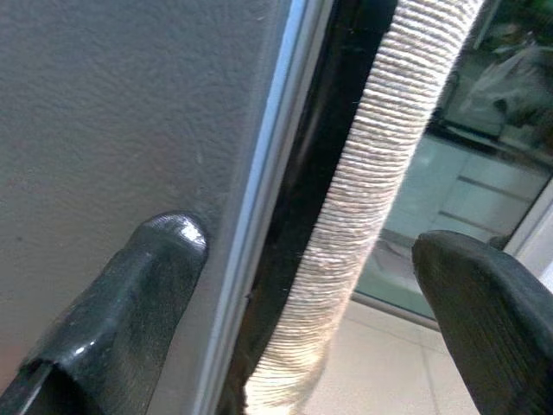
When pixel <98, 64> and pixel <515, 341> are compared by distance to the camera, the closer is pixel <515, 341>.
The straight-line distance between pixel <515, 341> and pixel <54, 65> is 12.0 cm.
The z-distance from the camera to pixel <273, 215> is 9.9 cm.
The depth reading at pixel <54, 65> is 9.1 cm.
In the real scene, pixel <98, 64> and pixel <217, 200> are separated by 4.6 cm, point to point.
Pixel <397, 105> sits 8.7 cm from the camera.
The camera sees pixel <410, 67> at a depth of 8.2 cm.
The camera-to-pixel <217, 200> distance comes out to 10.1 cm.
